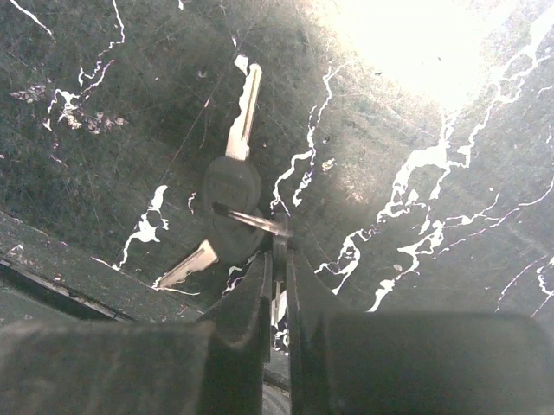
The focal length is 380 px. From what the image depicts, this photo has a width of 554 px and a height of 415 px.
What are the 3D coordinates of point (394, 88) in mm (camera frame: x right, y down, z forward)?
(40, -40, 126)

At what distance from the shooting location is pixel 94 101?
0.130 metres

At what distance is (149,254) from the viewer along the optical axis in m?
0.153

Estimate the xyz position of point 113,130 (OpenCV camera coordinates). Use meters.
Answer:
(-0.057, -0.027, 0.133)

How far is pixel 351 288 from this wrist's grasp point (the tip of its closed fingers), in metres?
0.034

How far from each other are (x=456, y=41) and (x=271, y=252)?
9.5cm

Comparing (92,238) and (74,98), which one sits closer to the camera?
(74,98)

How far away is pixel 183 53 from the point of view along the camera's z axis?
0.123 meters

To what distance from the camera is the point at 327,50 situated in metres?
0.122

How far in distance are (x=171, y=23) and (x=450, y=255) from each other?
0.438 ft

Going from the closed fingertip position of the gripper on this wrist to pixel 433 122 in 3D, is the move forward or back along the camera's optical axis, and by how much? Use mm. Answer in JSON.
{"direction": "back", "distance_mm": 19}

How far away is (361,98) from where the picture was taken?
0.418 feet

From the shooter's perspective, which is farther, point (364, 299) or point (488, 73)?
point (364, 299)

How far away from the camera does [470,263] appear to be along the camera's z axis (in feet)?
0.498

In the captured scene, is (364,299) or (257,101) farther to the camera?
(364,299)

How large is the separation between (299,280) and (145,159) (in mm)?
73

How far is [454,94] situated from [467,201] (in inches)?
1.61

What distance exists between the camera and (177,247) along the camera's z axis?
0.497 ft

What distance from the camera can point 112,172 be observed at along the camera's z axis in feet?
0.458

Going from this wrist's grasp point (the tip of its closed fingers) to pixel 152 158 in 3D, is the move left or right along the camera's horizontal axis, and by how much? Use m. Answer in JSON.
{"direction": "left", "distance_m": 0.047}

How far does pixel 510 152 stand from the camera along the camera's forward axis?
0.134 metres

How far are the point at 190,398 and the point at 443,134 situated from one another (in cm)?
12.7

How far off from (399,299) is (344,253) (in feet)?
0.111

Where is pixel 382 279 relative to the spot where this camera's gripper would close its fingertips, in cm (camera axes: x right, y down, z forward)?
(4.2, 1.0, 0.7)

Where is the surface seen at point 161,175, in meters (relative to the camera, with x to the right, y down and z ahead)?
(-0.043, -0.012, 0.140)
